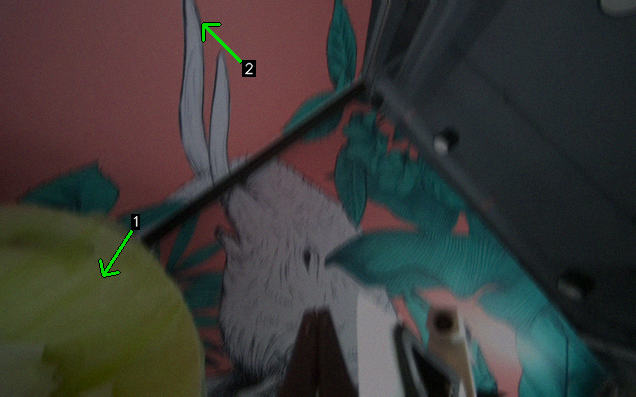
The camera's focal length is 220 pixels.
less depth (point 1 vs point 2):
point 1
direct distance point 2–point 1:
366 mm
